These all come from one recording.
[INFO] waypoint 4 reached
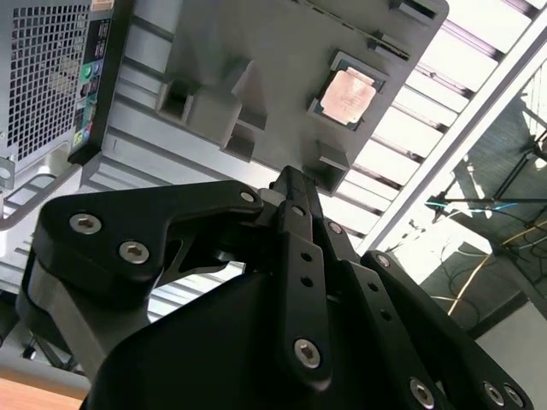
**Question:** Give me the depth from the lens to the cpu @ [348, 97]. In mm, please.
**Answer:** about 322 millimeters

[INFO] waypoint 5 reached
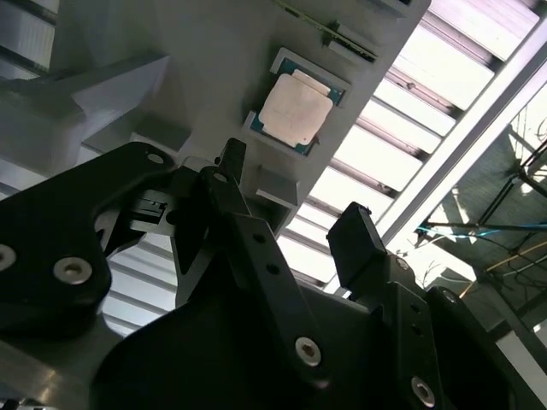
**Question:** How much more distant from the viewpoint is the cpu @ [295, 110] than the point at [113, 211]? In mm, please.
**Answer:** about 154 millimeters

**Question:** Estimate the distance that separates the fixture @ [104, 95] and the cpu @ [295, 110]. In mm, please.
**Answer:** about 126 millimeters

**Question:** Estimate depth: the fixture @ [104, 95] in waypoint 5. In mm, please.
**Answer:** about 157 millimeters

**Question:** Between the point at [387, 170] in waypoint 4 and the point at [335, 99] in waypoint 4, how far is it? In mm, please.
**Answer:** about 112 millimeters

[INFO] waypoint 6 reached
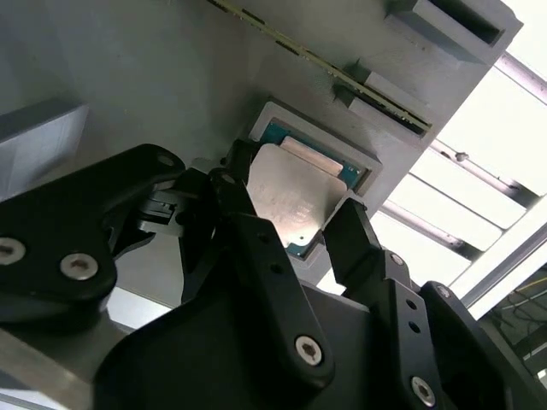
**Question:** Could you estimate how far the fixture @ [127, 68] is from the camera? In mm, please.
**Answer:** about 139 millimeters

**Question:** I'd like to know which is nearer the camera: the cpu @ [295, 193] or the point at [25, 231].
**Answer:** the point at [25, 231]

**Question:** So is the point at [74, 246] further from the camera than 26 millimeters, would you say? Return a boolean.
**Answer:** true

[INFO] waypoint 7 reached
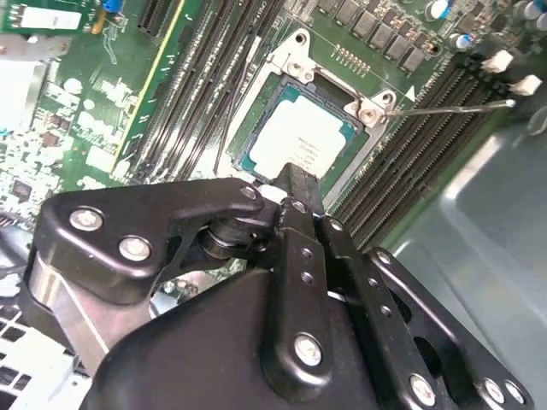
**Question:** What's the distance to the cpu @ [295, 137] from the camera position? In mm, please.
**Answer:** about 186 millimeters

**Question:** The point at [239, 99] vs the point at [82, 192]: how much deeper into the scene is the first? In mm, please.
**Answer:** about 109 millimeters

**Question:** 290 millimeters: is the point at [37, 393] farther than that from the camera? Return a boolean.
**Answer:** false

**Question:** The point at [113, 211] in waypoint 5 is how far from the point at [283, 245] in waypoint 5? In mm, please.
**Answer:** about 246 millimeters

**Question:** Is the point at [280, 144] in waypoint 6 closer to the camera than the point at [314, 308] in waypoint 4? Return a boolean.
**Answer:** false

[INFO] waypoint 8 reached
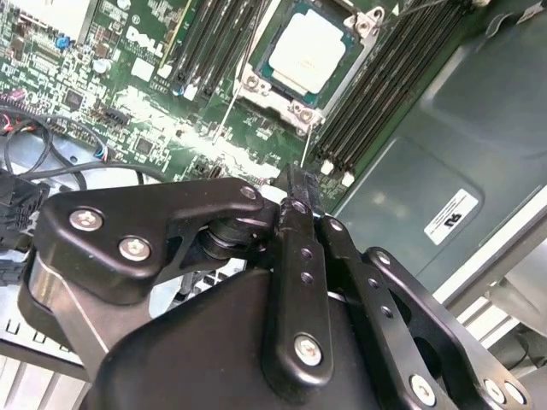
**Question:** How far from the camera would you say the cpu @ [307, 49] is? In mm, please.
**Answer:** about 233 millimeters

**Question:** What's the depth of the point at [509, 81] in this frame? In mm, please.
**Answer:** about 188 millimeters

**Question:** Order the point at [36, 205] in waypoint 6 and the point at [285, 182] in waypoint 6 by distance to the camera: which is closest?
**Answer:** the point at [36, 205] in waypoint 6

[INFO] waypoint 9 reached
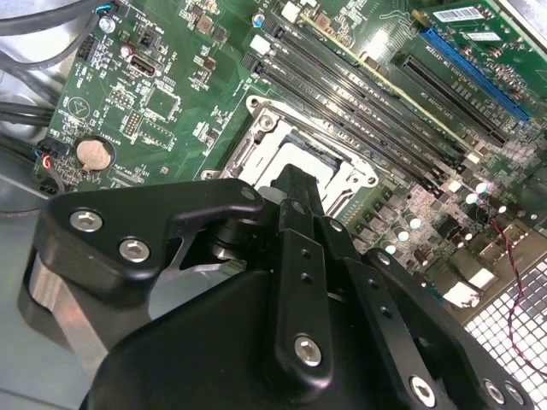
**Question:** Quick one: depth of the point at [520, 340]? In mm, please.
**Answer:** about 225 millimeters

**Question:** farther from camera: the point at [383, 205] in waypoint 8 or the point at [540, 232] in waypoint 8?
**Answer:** the point at [383, 205] in waypoint 8

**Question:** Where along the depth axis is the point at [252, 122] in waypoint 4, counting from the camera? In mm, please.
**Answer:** about 324 millimeters

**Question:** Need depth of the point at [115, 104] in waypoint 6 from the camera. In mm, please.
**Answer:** about 146 millimeters

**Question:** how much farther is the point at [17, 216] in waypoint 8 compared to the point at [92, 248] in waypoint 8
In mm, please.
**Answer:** about 138 millimeters

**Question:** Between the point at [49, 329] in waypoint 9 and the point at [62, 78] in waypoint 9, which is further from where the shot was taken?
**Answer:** the point at [62, 78] in waypoint 9

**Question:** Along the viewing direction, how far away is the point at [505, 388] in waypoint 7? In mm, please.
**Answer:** about 84 millimeters

